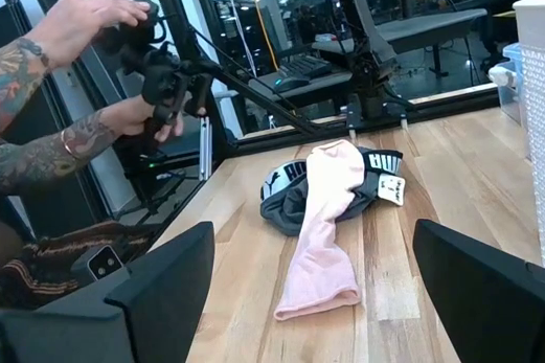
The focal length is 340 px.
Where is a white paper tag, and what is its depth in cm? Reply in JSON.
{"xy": [391, 183], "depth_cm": 45.8}
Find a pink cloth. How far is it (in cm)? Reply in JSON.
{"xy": [321, 289], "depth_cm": 32.7}
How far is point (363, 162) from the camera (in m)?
0.472
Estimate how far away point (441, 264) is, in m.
0.090
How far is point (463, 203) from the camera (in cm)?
40.4
